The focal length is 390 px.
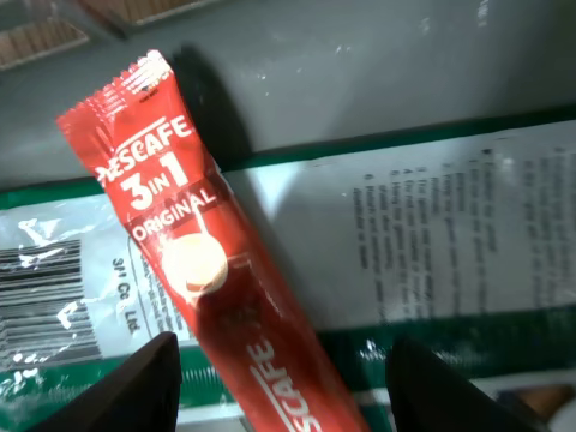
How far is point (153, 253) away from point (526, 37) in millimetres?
114

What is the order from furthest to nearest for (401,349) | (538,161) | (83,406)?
(538,161) → (401,349) → (83,406)

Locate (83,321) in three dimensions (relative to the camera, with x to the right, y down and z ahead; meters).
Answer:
(-0.061, 0.031, 0.115)

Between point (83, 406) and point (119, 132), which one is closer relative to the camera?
point (83, 406)

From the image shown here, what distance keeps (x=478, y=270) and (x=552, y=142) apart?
0.040 m

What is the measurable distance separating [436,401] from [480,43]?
0.295ft

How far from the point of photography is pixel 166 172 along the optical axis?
9.7 centimetres

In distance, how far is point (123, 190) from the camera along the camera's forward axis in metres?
0.100

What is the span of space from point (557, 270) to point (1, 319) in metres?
0.165

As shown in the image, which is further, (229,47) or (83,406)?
(229,47)

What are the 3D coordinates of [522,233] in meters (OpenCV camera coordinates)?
(0.066, 0.005, 0.110)

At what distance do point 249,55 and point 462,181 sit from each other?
0.222 feet

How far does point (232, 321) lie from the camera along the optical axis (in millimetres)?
104

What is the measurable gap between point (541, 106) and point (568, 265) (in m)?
0.045

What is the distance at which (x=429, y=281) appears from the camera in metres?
0.113

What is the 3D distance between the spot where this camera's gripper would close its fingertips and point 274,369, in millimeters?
13

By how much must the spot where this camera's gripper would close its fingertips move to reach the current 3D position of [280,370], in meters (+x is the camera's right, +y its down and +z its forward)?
(0.001, 0.008, 0.011)

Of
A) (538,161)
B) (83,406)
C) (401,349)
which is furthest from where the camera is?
(538,161)

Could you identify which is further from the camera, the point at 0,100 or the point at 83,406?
the point at 0,100

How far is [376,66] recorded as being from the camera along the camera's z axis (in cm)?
10.6

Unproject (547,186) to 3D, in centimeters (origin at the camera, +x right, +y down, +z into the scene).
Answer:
(7.1, -0.8, 10.8)

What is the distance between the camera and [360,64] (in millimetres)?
106

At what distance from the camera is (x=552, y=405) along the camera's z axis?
11.6 cm

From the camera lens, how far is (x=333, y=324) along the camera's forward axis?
0.116 meters

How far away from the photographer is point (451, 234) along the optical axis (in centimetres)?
11.1

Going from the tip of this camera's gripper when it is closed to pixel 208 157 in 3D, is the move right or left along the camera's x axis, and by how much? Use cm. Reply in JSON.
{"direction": "left", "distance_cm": 1.7}

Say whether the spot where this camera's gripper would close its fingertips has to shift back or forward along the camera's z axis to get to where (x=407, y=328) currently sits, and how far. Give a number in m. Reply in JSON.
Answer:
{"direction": "forward", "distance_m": 0.020}
